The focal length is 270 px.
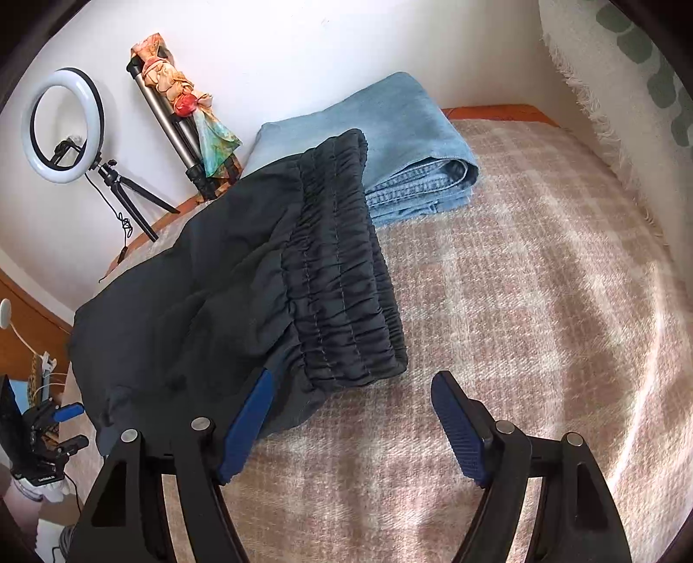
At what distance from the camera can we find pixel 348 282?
116 millimetres

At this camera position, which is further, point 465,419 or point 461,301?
point 461,301

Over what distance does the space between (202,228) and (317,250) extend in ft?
0.566

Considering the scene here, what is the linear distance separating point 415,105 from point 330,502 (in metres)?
0.345

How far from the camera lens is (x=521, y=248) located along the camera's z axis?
0.494ft

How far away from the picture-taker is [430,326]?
14.9 cm

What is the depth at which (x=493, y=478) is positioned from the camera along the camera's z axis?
49 mm

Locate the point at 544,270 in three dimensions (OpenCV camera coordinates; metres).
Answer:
(0.124, -0.018, 0.136)

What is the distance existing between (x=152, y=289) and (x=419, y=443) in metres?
0.353

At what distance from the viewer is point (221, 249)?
0.687ft

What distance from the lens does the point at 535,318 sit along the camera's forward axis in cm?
12.5

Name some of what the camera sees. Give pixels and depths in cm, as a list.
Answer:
- waistband (338, 277): 11.7 cm

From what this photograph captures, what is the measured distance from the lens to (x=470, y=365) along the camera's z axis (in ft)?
0.420

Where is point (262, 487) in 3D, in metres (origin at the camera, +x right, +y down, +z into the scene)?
(-0.054, 0.117, 0.128)

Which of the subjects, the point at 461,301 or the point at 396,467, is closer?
the point at 396,467

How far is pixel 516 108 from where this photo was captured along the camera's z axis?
261 millimetres

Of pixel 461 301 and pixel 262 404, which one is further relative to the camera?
pixel 461 301

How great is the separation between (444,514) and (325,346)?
104mm
